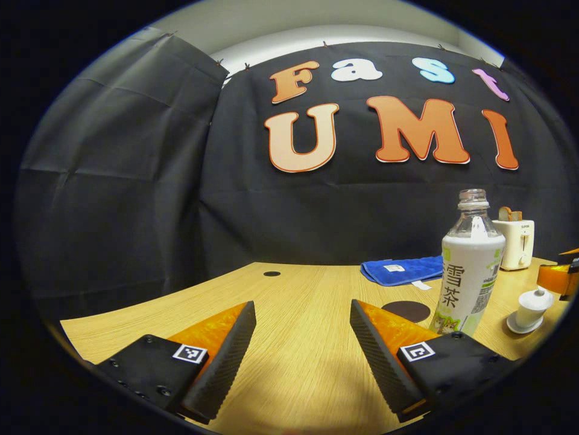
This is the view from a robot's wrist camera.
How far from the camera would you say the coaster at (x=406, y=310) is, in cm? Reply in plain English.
The range from the camera to the coaster at (x=406, y=310) is 28.2 cm.
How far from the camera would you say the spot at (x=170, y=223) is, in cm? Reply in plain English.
The range from the camera to the spot at (x=170, y=223) is 79.0 cm.
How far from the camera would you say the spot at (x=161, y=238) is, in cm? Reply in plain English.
The range from the camera to the spot at (x=161, y=238) is 74.9 cm.
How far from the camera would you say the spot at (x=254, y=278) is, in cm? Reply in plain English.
The range from the camera to the spot at (x=254, y=278) is 54.2 cm.
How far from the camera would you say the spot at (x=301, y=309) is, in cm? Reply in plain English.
The range from the camera to the spot at (x=301, y=309) is 33.8 cm.
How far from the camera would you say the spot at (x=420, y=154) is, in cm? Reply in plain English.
The range from the camera to the spot at (x=420, y=154) is 55.6 cm.
